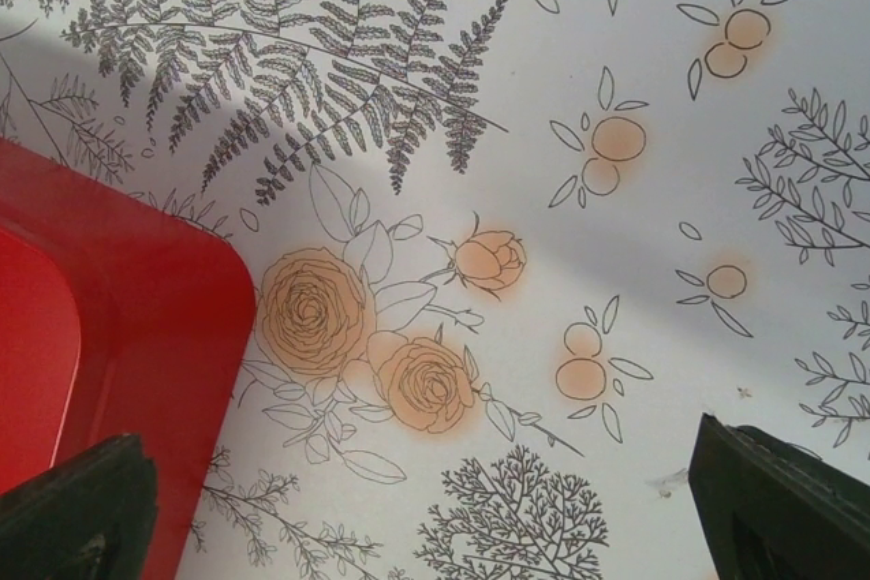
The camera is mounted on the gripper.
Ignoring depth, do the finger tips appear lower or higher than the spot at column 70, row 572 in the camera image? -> higher
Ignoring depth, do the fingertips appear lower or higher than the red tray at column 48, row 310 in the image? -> lower
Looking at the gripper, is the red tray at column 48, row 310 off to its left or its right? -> left
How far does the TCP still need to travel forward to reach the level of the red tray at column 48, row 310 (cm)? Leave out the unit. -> 10.7
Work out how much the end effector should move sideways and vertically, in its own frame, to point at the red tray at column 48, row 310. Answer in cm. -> left 14.1 and down 3.6
